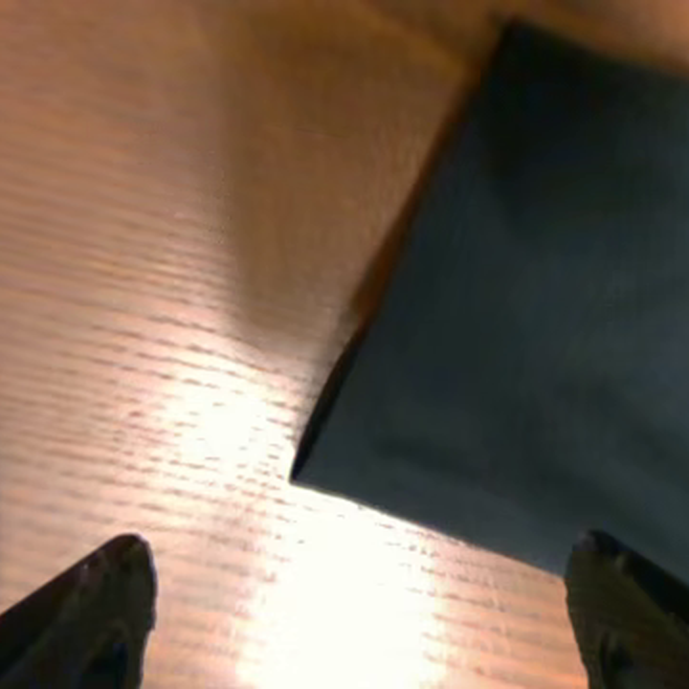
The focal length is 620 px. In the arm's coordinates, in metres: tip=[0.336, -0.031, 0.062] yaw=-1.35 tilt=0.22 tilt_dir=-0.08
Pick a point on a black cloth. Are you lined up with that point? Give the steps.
Black cloth: at (657, 362)
Going straight down, the gripper lands at: (342, 406)
Gap right in the image ≈ 0.085 m
Gap up in the image ≈ 0.012 m
Image right, in the arm's axes = (cos(yaw), sin(yaw)) = (cos(-1.35), sin(-1.35)) = (0.219, -0.976)
Image up, in the arm's axes = (-sin(yaw), cos(yaw)) = (0.976, 0.219)
Move = gap right · image right + gap up · image up = 0.085 · (0.219, -0.976) + 0.012 · (0.976, 0.219) = (0.030, -0.080) m
Goal = tip + move = (0.336, -0.031) + (0.030, -0.080) = (0.366, -0.111) m
Length of the move = √(0.030² + (-0.080)²) = 0.085 m
Lined up (within 0.02 m)? 0.085 ≥ 0.02, so no
